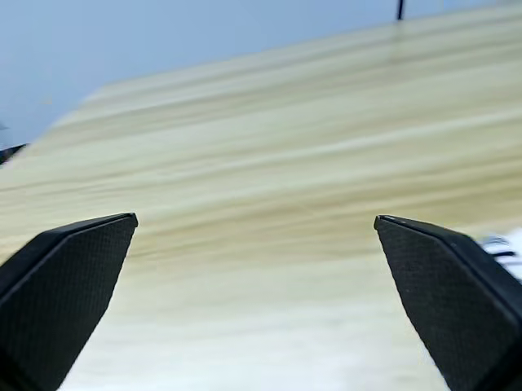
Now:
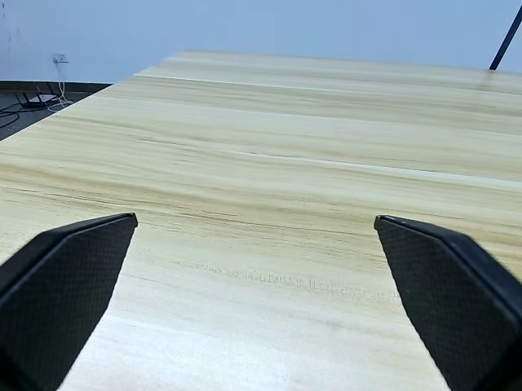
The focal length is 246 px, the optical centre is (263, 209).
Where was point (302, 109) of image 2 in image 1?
[220, 115]
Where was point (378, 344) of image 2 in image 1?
[287, 336]
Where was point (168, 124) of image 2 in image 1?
[85, 169]
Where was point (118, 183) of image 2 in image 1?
hidden
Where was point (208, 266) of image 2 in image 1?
[120, 309]
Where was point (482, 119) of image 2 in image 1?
[391, 75]
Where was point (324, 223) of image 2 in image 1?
[238, 227]
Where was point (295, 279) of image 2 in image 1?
[208, 295]
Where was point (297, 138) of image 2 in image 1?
[214, 146]
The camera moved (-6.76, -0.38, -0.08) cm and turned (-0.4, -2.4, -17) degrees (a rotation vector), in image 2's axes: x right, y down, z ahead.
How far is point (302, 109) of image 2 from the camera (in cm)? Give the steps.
In image 1: (220, 115)
Lens distortion: small
Corrected for the turn = (220, 115) rotated by (0.4, 2.4, 17) degrees = (260, 106)
Disparity in x = 260 - 302 = -42 px
Pixels from centre = 260 - 263 = -3 px
Depth = (focal length * move right - pixels from centre * move ahead) / disparity = (246 * (-6.76) - (-3) * (-0.08)) / (-42) = (-1662.96 - 0.24) / (-42) = -1663.2 / (-42) = 39.6 cm
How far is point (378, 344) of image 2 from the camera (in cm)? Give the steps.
In image 1: (287, 336)
Lens distortion: small
Corrected for the turn = (287, 336) rotated by (0.4, 2.4, 17) degrees = (259, 337)
Disparity in x = 259 - 378 = -119 px
Pixels from centre = 259 - 263 = -4 px
Depth = (focal length * move right - pixels from centre * move ahead) / disparity = (246 * (-6.76) - (-4) * (-0.08)) / (-119) = (-1662.96 - 0.32) / (-119) = -1663.28 / (-119) = 14.0 cm
